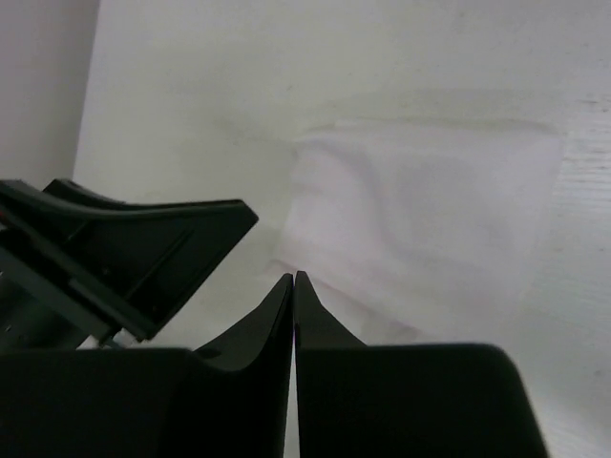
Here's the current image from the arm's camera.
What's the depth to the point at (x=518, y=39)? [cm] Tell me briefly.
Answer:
23.8 cm.
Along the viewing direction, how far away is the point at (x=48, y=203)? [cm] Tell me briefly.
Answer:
About 17.4 cm.
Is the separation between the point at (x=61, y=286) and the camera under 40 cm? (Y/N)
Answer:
Y
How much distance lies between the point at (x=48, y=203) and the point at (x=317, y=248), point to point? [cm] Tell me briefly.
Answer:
Around 19.5 cm, point to point.
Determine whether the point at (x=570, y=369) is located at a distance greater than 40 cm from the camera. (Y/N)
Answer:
N
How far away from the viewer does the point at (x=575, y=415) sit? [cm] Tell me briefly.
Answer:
Looks like 21.2 cm.
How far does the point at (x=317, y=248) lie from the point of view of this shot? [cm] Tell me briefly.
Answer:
Roughly 31.6 cm.
